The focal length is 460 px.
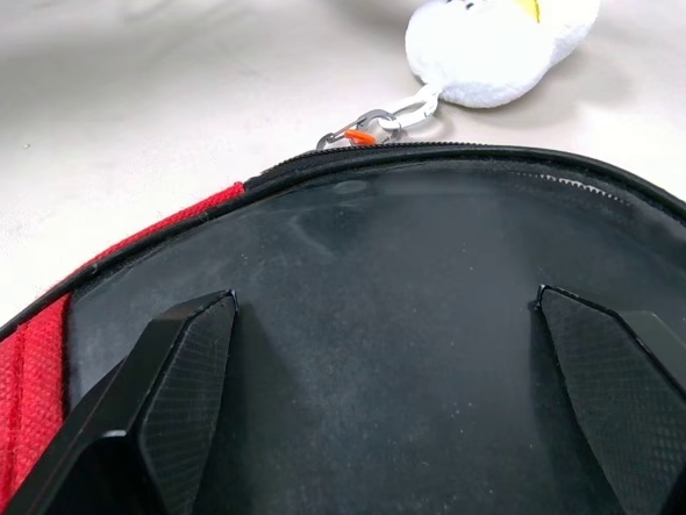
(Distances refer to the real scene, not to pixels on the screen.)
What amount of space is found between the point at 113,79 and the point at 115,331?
4.81 inches

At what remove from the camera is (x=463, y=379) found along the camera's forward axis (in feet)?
0.311

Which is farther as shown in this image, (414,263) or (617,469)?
(414,263)

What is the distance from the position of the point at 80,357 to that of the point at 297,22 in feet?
0.528

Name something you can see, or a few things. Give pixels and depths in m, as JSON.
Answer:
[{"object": "black fabric", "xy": [383, 359], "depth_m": 0.097}]

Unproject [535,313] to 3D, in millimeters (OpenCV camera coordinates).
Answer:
(44, 13, 104)

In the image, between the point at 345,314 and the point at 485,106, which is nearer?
the point at 345,314

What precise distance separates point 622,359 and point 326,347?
0.055 metres

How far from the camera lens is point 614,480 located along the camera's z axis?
2.87 inches

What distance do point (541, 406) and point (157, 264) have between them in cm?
9.0

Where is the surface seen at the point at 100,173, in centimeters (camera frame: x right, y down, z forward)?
(-7.7, -2.7, 14.5)

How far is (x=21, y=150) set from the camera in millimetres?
151

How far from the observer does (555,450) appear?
0.086 m

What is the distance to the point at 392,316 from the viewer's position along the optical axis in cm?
10.3

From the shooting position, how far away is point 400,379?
9.5 centimetres

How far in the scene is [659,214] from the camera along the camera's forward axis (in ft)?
0.387

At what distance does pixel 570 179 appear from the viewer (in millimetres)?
125

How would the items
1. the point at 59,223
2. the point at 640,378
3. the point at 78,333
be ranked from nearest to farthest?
the point at 640,378
the point at 78,333
the point at 59,223
